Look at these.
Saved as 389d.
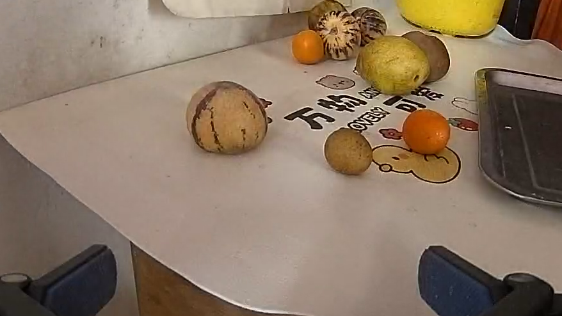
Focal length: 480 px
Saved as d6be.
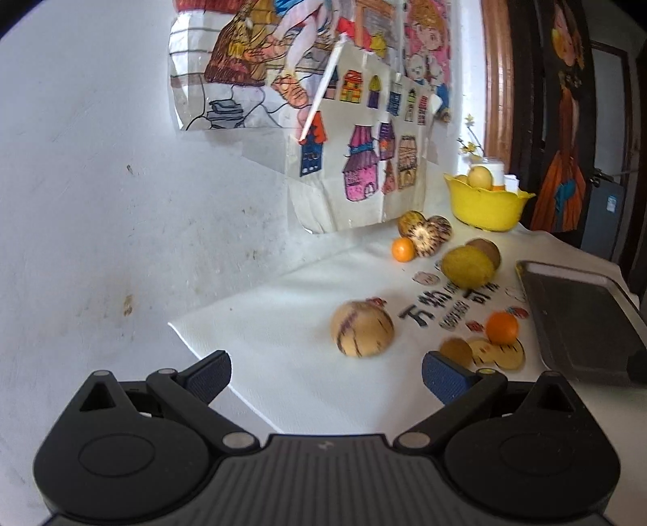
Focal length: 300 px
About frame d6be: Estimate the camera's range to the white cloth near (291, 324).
Close to 10.8 inches.
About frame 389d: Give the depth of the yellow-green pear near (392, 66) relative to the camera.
Close to 15.5 inches.
